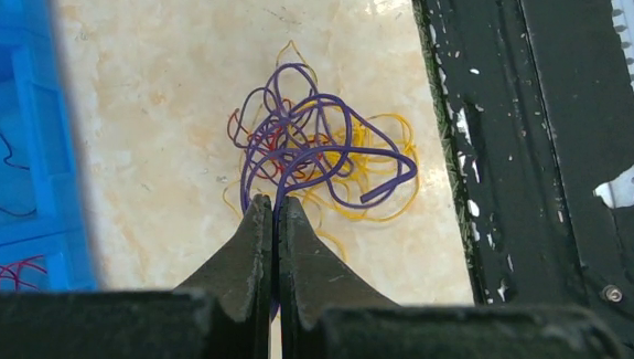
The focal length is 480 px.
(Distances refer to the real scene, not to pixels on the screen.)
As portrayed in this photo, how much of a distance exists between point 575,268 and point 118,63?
1.212 ft

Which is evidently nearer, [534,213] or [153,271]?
[534,213]

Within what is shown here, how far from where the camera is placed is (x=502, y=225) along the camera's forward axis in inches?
13.34

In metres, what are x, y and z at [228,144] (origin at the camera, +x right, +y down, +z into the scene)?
(-0.069, -0.028, 0.365)

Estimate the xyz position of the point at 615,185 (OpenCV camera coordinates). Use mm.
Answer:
(193, 3, 324)

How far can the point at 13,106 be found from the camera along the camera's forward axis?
15.17 inches

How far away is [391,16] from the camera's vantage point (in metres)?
0.345

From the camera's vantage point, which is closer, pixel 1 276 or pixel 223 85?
pixel 223 85

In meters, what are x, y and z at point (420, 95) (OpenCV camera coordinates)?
(0.073, -0.060, 0.345)

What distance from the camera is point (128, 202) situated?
0.377 meters

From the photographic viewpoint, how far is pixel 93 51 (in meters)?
0.378

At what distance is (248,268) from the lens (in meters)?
0.090

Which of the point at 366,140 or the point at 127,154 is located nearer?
the point at 366,140

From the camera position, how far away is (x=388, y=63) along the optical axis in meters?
0.347

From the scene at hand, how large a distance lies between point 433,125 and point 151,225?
0.755ft

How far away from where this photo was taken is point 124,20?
0.373 m

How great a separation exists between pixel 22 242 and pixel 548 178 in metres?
0.356

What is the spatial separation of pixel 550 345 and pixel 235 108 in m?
0.345

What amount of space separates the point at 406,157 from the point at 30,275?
1.059ft

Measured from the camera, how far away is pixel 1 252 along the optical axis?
0.296 m

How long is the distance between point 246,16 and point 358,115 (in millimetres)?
117
